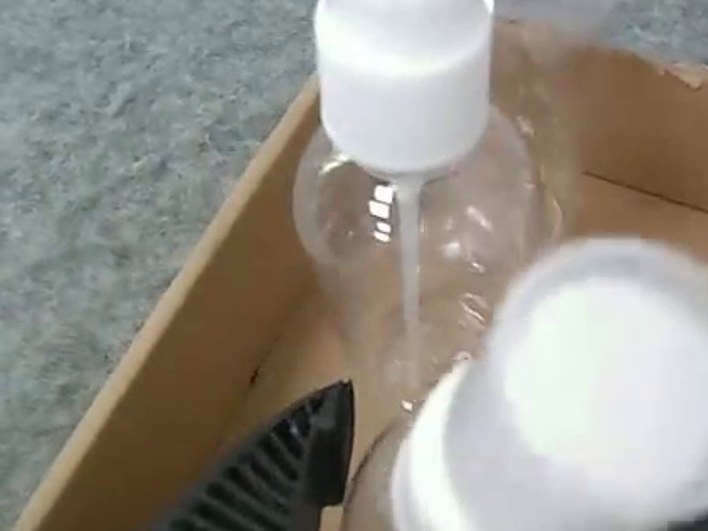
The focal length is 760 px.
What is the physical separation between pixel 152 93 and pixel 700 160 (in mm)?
213

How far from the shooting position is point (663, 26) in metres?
0.300

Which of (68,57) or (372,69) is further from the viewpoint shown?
(68,57)

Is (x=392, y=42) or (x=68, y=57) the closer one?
(x=392, y=42)

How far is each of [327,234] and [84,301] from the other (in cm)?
16.7

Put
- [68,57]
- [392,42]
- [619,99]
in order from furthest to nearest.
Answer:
[68,57], [619,99], [392,42]

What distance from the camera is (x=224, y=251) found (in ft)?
0.685

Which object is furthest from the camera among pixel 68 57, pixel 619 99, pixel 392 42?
pixel 68 57

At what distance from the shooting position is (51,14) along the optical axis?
34.9 centimetres

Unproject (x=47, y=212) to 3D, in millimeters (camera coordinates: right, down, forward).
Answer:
(-114, -20, 302)

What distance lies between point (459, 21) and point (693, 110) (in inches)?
6.29

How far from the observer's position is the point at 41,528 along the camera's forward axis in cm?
17.0

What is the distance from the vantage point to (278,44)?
1.043 feet

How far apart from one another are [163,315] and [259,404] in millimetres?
57

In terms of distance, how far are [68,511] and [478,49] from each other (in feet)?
0.451

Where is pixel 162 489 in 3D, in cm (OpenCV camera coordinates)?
(-5.0, 5.9, 20.8)

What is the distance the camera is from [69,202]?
302mm

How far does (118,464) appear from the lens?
188mm

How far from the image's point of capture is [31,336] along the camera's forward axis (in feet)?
0.901

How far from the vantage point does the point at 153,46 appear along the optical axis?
33.1 cm

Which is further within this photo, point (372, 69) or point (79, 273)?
point (79, 273)

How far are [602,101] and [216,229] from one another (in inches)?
5.11

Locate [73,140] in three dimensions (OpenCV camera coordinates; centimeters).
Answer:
(-11.0, -5.0, 31.6)
